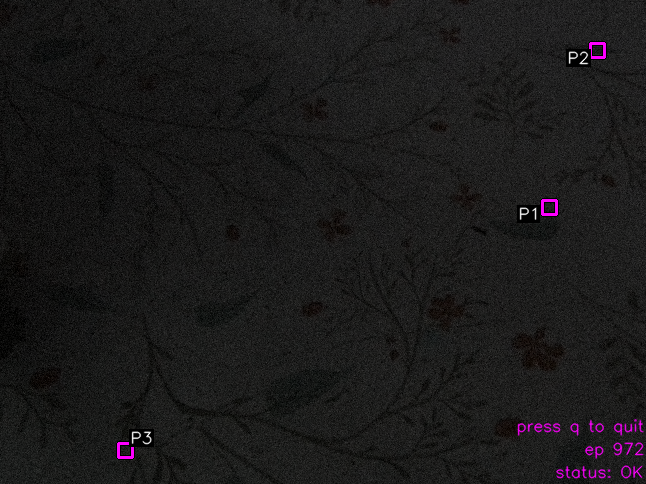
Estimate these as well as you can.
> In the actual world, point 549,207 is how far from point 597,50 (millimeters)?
89 millimetres
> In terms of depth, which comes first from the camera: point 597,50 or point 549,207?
Point 549,207
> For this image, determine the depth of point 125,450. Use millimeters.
234 millimetres
